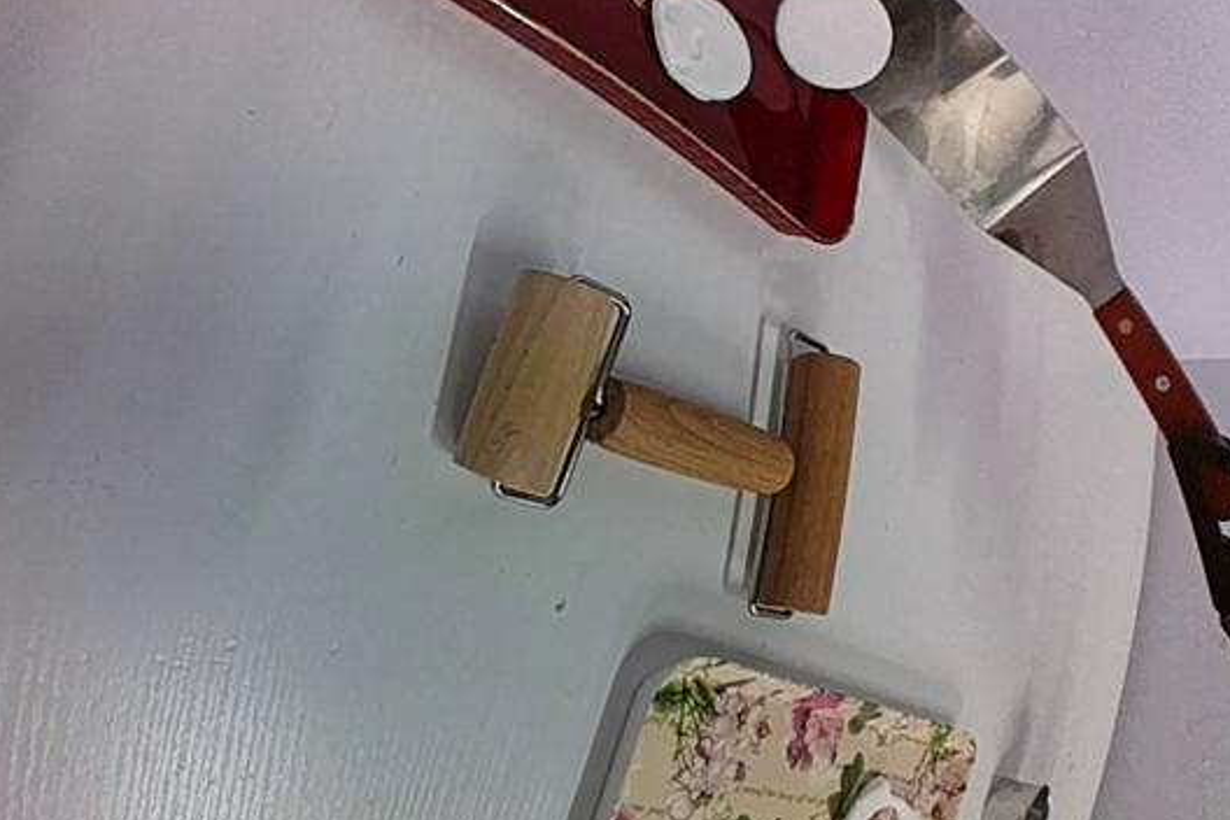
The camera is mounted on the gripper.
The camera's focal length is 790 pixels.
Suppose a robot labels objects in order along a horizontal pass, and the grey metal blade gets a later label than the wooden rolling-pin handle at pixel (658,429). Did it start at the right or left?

left

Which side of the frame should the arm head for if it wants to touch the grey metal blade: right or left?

right

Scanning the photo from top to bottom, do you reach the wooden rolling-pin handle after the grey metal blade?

yes

